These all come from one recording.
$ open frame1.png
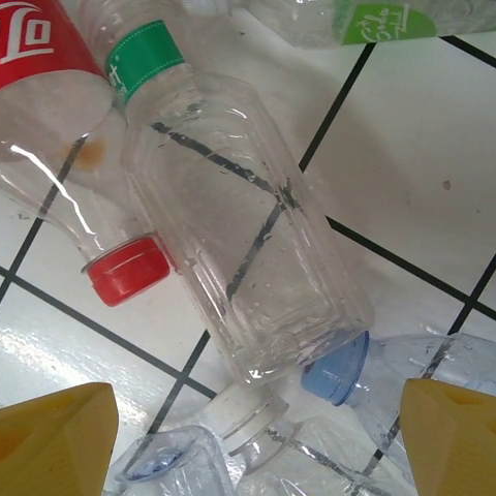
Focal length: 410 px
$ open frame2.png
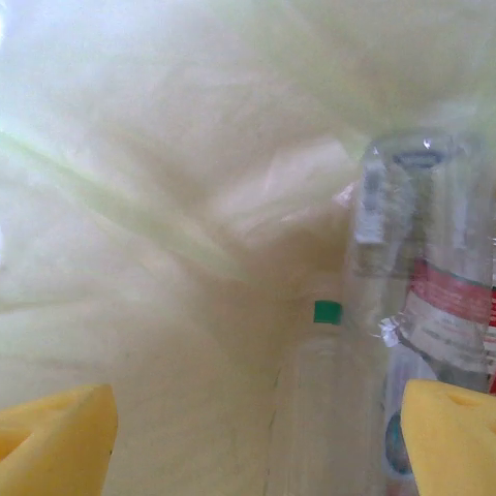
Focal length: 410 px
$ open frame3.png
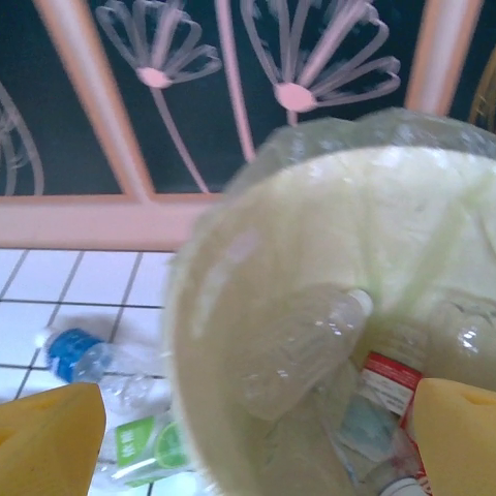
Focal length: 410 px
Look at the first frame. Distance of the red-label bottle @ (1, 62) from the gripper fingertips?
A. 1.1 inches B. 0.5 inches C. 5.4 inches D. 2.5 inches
C
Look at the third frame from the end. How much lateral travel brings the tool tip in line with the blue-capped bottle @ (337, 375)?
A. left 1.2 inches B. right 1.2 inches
B
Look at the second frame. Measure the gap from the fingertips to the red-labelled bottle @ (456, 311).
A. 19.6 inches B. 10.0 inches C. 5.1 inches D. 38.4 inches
C
